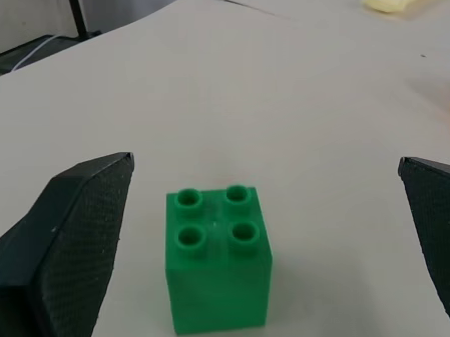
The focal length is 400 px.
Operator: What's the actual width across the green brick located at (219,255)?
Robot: About 31 millimeters.
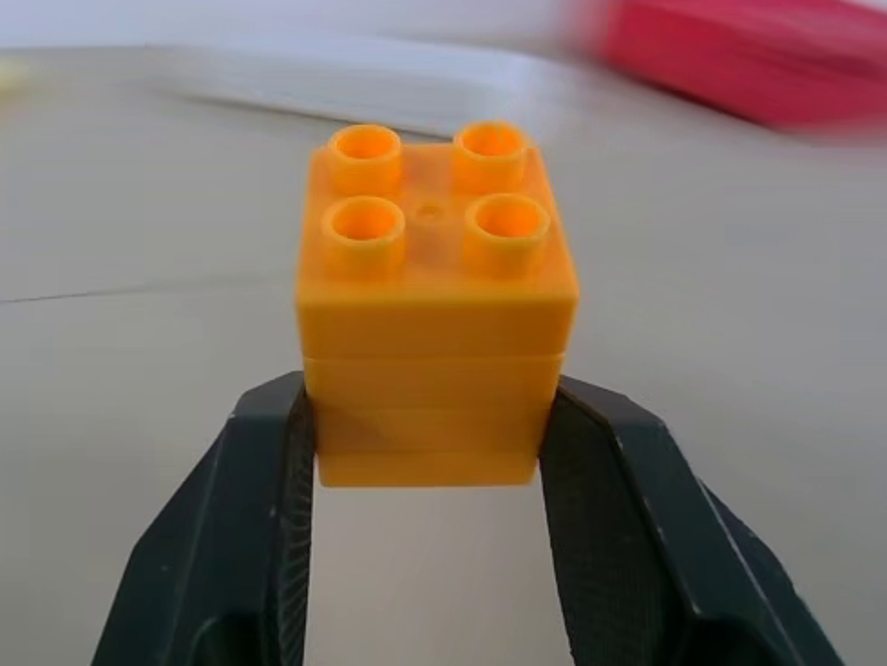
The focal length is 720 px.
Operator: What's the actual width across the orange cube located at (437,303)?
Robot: About 31 millimeters.
